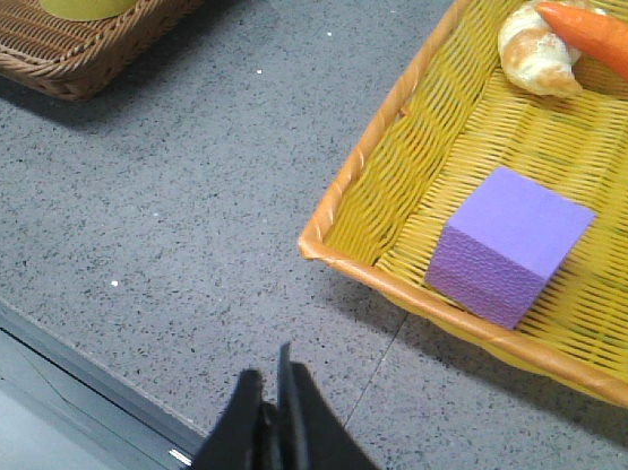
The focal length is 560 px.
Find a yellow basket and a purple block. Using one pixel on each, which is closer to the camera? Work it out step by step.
Yellow basket: pixel (453, 121), depth ~ 42.8 cm
Purple block: pixel (506, 242), depth ~ 30.0 cm
Compare the depths: 30.0 < 42.8
Answer: purple block
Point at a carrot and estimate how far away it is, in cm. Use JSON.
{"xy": [601, 36], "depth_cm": 40.6}
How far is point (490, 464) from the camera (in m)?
0.304
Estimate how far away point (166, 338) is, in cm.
35.1
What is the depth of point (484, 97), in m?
0.454
